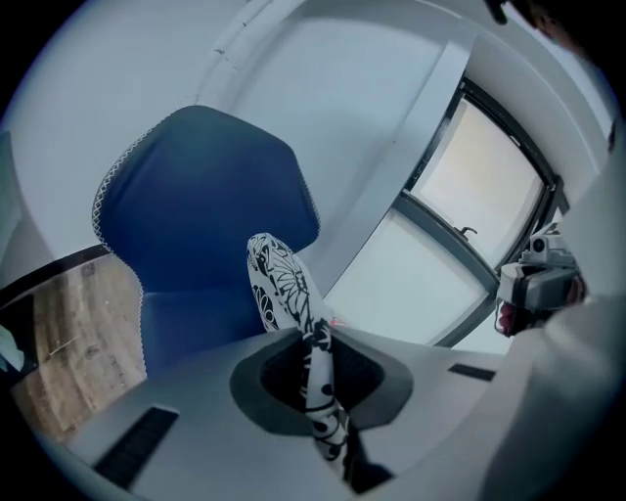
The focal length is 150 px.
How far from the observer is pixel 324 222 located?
513mm

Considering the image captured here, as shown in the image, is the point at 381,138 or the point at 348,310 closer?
the point at 381,138

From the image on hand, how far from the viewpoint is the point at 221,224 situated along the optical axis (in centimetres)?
26.8

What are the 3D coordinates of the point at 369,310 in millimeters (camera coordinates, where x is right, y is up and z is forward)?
(378, -407, 929)

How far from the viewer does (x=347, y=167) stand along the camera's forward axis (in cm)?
43.1

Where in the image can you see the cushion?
(279, 284)

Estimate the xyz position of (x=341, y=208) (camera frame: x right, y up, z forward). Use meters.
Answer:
(0.093, 0.140, 0.473)

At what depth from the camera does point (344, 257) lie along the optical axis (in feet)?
1.651

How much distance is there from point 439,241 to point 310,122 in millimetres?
798

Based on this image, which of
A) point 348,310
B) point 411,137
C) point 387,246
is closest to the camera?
point 411,137

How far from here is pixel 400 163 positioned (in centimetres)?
35.6

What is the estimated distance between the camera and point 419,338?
85.4 cm

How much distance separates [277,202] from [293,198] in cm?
4.8

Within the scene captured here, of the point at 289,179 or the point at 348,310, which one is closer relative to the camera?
the point at 289,179

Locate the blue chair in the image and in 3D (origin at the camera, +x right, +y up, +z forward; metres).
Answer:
[205, 215], at (-0.202, 0.066, 0.237)

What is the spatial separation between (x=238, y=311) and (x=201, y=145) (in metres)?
0.355

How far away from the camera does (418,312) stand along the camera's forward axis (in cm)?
80.7

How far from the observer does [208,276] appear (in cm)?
30.5

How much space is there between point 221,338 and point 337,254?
1.366 feet
